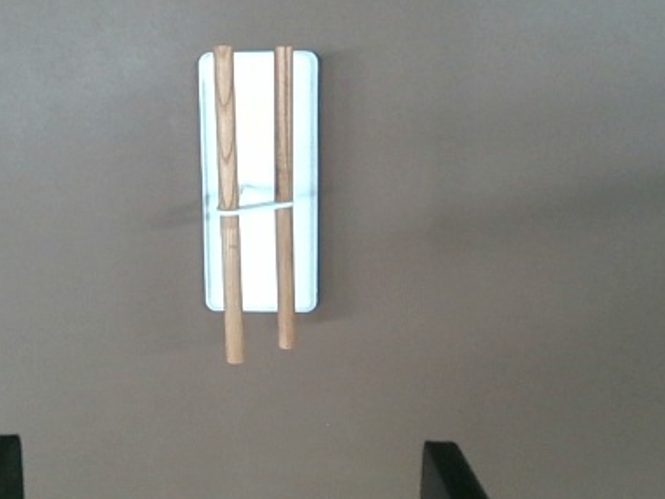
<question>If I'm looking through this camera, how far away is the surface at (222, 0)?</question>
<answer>58.3 cm</answer>
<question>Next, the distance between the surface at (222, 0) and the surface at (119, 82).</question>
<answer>11.9 cm</answer>
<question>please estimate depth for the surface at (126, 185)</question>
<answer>61.9 cm</answer>
